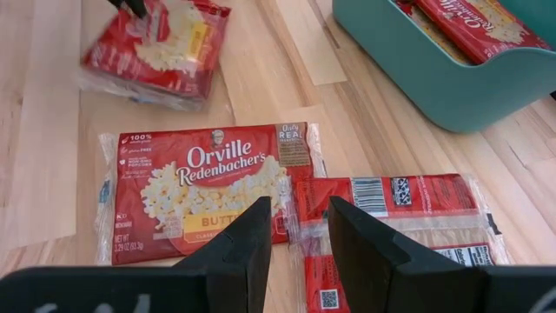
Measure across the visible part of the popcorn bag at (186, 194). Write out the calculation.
Real span ≈ 15.1 cm
Opposite edges: (100, 200), (291, 188)
Span in the image = √((291 − 100)² + (200 − 188)²) = 191 px
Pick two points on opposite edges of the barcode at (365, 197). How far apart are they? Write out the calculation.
Real span ≈ 2.5 cm
Opposite edges: (354, 200), (383, 195)
Span in the image = √((383 − 354)² + (200 − 195)²) = 29 px
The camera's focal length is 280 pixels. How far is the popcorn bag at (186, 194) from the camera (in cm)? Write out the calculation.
Distance = focal length × real span ÷ span in the image = 280 × 15.1 ÷ 191 = 22.1 cm
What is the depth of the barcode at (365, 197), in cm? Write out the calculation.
Distance = focal length × real span ÷ span in the image = 280 × 2.5 ÷ 29 = 24.1 cm
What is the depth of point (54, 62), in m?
0.28
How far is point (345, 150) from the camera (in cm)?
27.3
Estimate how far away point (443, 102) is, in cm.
26.8
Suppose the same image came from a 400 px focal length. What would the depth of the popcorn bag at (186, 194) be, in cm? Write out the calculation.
Distance = focal length × real span ÷ span in the image = 400 × 15.1 ÷ 191 = 31.6 cm
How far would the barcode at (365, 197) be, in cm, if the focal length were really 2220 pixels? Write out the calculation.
Distance = focal length × real span ÷ span in the image = 2220 × 2.5 ÷ 29 = 191.4 cm
